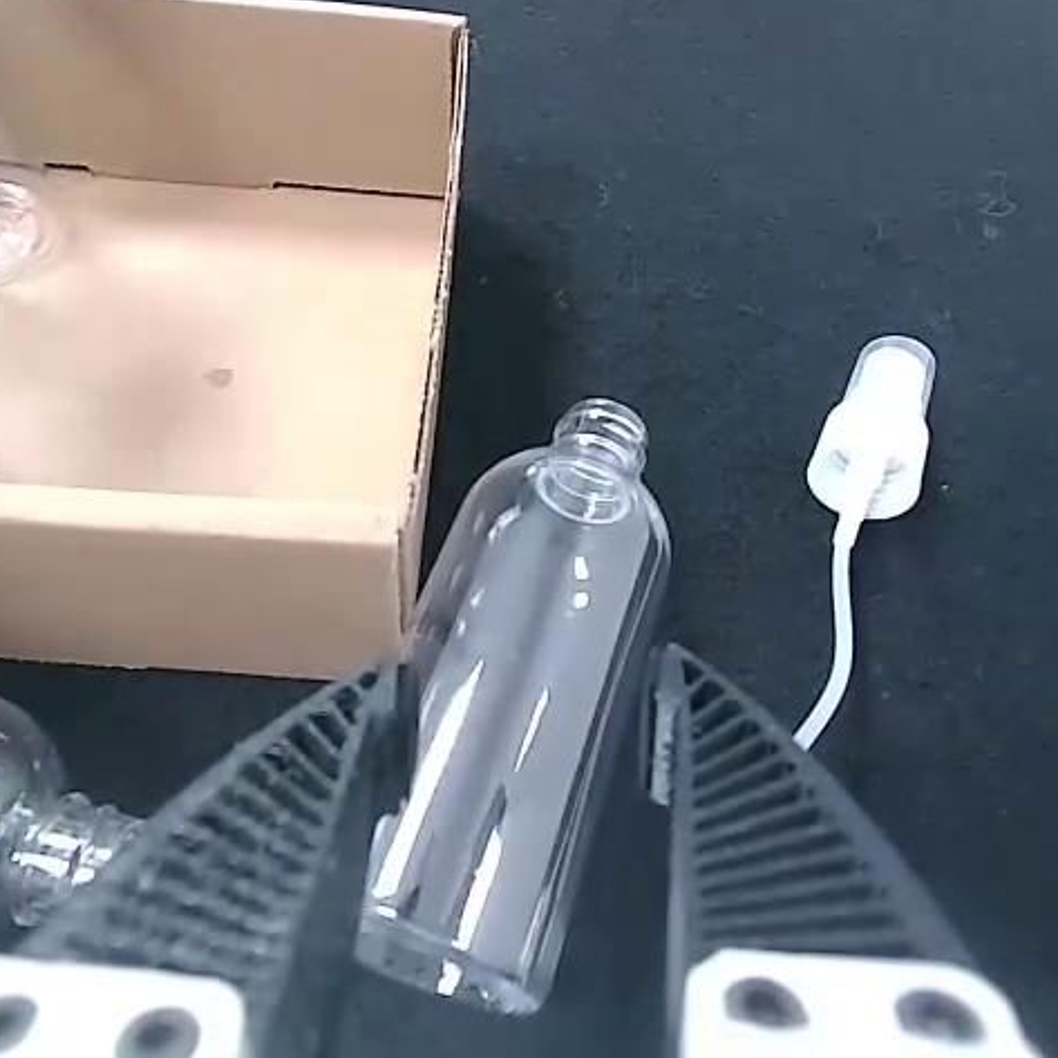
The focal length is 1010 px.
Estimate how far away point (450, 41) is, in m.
0.23
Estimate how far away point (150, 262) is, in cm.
26.0
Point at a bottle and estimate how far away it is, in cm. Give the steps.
Position in the image: (533, 622)
Edges: (452, 999), (580, 404)
Size in the image = √((580 - 452)² + (999 - 404)²) = 609 px
True size ≈ 10.9 cm
Depth = focal length × true size / size in the image = 1010 × 10.9 / 609 = 18.1 cm
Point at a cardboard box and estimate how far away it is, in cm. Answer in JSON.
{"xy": [180, 470], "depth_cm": 22.6}
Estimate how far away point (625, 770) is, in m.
0.19
